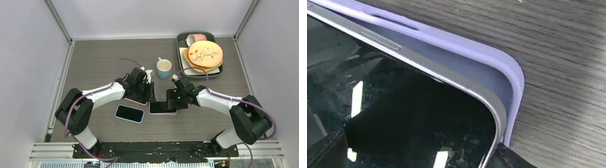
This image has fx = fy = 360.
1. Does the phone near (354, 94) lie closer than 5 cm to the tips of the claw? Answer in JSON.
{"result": true}
